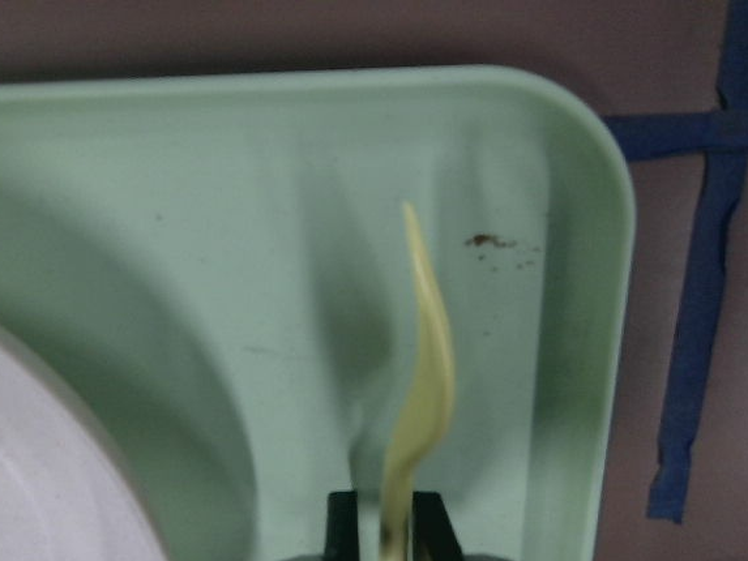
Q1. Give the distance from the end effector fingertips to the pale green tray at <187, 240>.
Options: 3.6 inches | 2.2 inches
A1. 3.6 inches

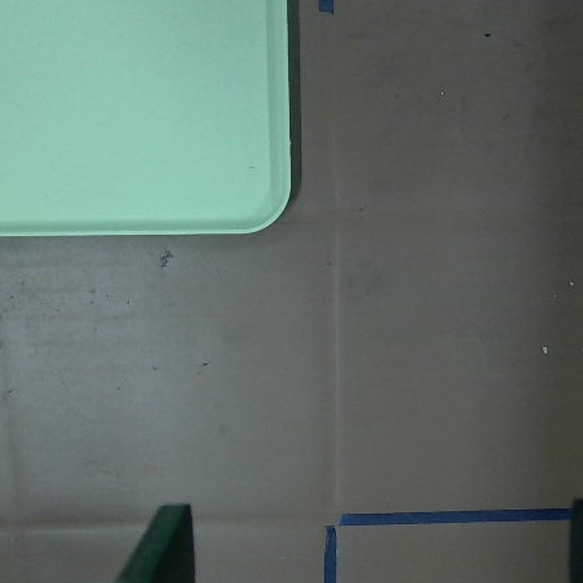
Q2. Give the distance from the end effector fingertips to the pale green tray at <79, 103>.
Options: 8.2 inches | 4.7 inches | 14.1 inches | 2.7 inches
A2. 14.1 inches

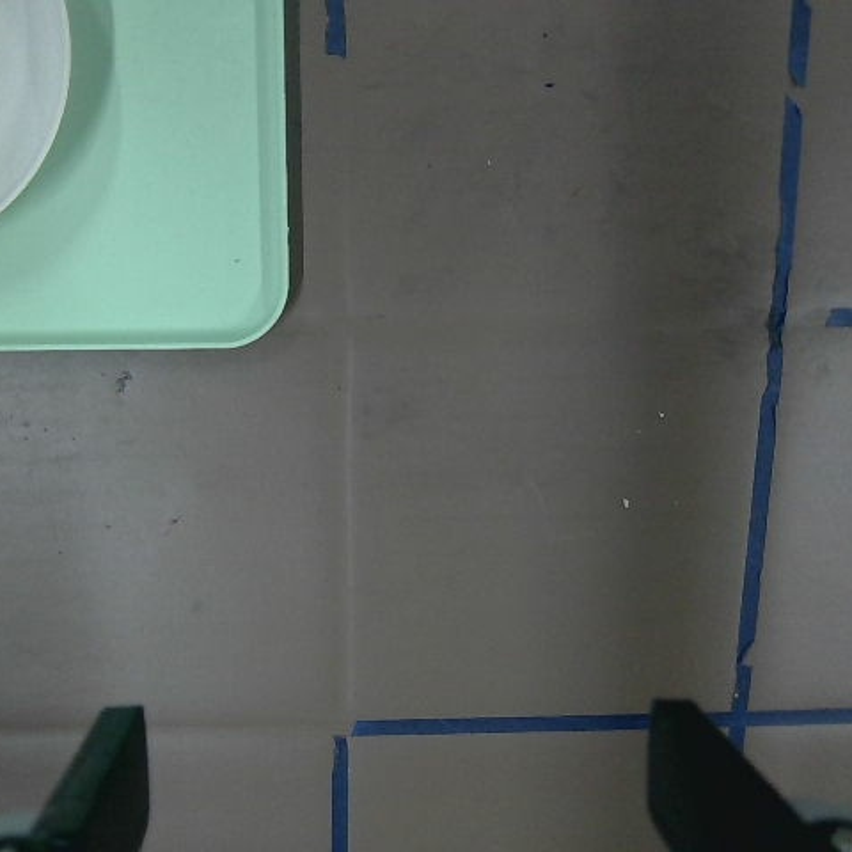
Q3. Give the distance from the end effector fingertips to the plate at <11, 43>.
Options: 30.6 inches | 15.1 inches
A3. 15.1 inches

